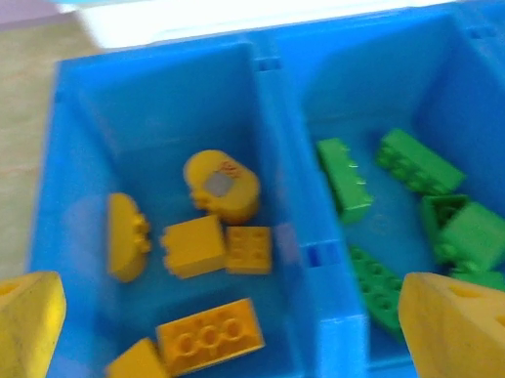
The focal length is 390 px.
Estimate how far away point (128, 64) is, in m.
0.28
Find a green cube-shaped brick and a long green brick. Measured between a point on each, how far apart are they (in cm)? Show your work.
Green cube-shaped brick: pixel (477, 240), depth ≈ 25.1 cm
Long green brick: pixel (414, 163), depth ≈ 30.2 cm
Offset in the image plane ≈ 5.2 cm
Depth offset = 30.2 - 25.1 = 5.1 cm
Distance = √(offset in the image plane² + depth offset²) = √(5.2² + 5.1²) = 7.3 cm
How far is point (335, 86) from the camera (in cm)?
32.8
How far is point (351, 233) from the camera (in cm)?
30.6
